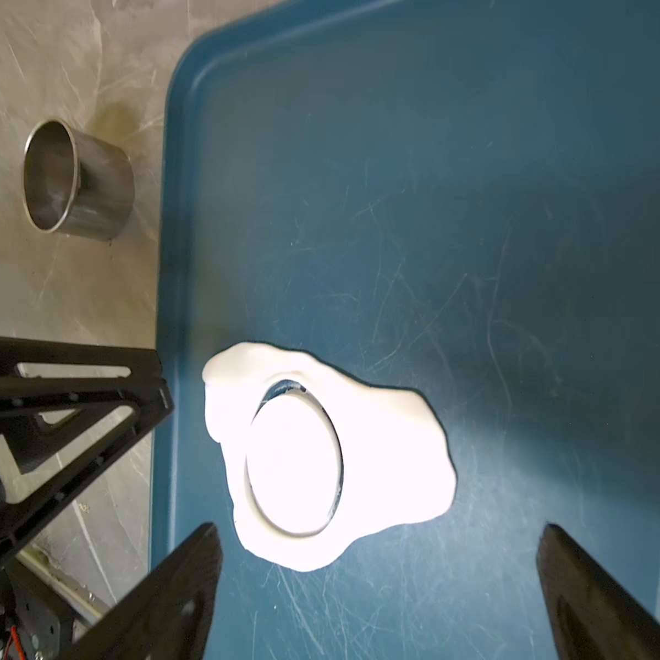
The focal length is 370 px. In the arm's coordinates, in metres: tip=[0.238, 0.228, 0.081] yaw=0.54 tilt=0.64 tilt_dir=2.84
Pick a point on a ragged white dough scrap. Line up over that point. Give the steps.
Ragged white dough scrap: at (388, 484)
Where the gripper would land: (447, 461)
Gap right in the picture ≈ -0.027 m
Gap up in the picture ≈ -0.013 m
Picture right, in the arm's axes = (cos(yaw), sin(yaw)) = (cos(0.54), sin(0.54)) = (0.858, 0.514)
Picture up, in the arm's axes = (-sin(yaw), cos(yaw)) = (-0.514, 0.858)
Move = gap right × picture right + gap up × picture up = -0.027 × (0.858, 0.514) + (-0.013) × (-0.514, 0.858) = (-0.016, -0.025) m
Goal = tip + move = (0.238, 0.228) + (-0.016, -0.025) = (0.222, 0.203) m
Distance to move = √((-0.016)² + (-0.025)²) = 0.030 m
Lined up before the move (within 0.02 m)? 0.030 ≥ 0.02, so no
